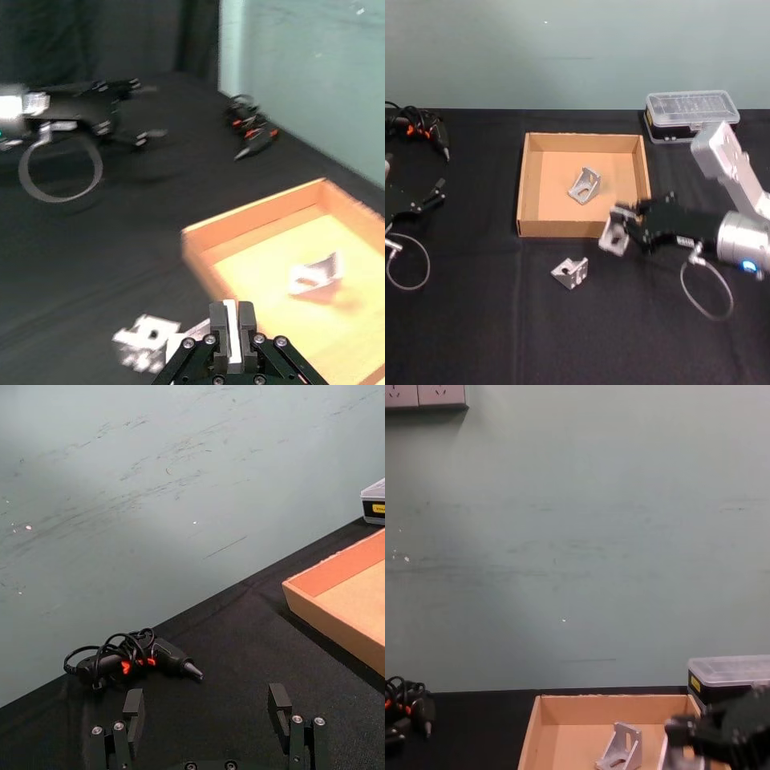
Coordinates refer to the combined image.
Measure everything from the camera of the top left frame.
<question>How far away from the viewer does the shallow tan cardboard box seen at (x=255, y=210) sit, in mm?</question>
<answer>359</answer>
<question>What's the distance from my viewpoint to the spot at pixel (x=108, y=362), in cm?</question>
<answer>25.5</answer>
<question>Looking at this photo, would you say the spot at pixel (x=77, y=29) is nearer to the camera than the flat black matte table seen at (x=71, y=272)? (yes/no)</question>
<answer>no</answer>
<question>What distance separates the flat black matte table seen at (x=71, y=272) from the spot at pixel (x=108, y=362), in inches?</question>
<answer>4.1</answer>
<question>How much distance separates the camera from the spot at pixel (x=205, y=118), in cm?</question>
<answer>62.5</answer>
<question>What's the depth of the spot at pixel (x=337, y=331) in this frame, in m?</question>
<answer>0.275</answer>
